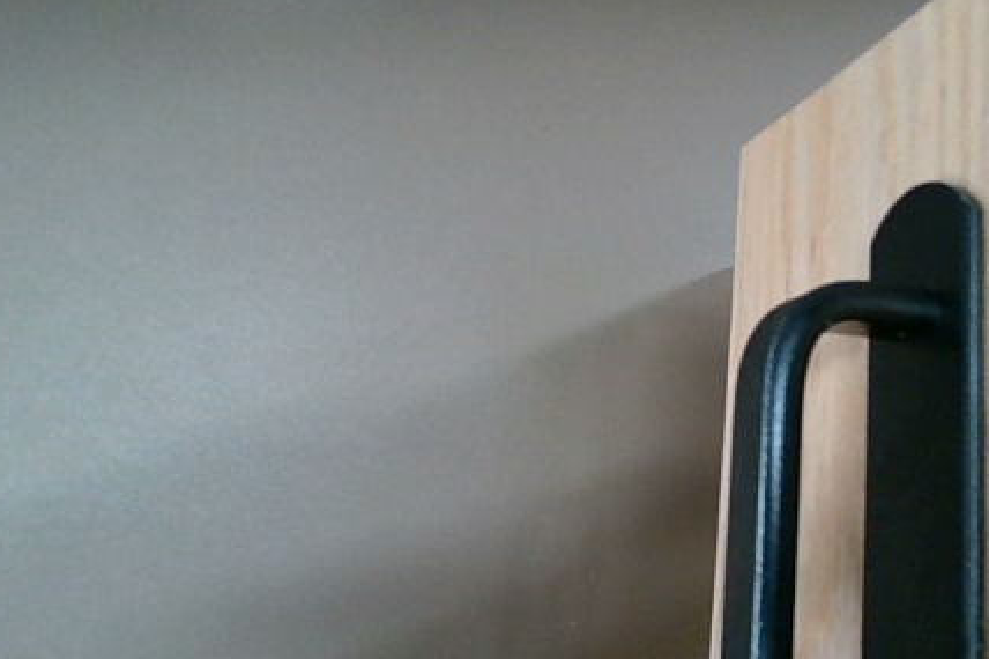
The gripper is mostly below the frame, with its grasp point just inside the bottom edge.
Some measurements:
fingertip-to-handle located at (770, 576) lateral offset: Right by 4.2 centimeters
vertical TCP jog to the handle located at (770, 576) in wrist frame: Up by 2.4 centimeters
